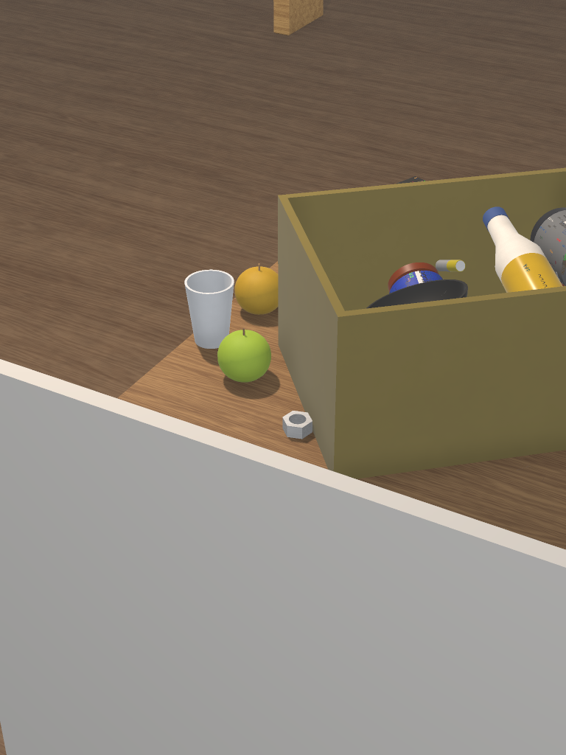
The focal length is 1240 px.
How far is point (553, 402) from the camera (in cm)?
141.8
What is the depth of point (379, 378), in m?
1.35
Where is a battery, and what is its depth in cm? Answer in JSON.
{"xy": [450, 265], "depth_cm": 151.0}
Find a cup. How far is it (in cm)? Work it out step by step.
Location: (210, 306)
Endpoints: (209, 270), (209, 348)
Size in the image = 348 - 270 = 78 px
Physical size ≈ 10.4 cm
Depth = focal length * physical size / size in the image = 1240 * 10.4 / 78 = 165.3 cm
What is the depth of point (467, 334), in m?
1.34
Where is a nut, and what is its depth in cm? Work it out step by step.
Location: (297, 425)
Endpoints: (282, 424), (312, 424)
Size in the image = 312 - 282 = 30 px
Physical size ≈ 3.5 cm
Depth = focal length * physical size / size in the image = 1240 * 3.5 / 30 = 144.7 cm
